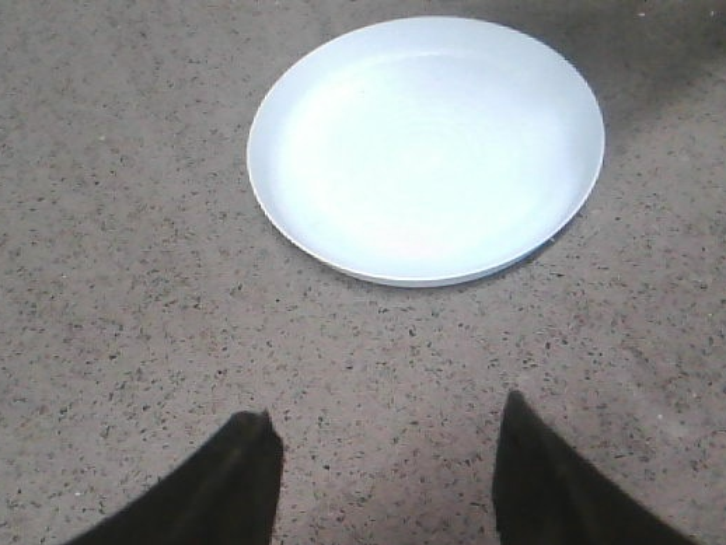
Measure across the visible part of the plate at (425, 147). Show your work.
Actual size ~ 18.2 cm
Edge pixels: (247, 152), (603, 152)
Size in pixels = 603 - 247 = 356 px
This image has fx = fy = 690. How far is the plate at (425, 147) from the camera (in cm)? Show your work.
Depth = focal length * actual size / size in pixels = 690 * 18.2 / 356 = 35.3 cm
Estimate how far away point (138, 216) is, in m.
0.37
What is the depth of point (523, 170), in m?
0.36
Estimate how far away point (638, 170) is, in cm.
35.7
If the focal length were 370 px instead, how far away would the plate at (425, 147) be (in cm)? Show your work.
Depth = focal length * actual size / size in pixels = 370 * 18.2 / 356 = 18.9 cm
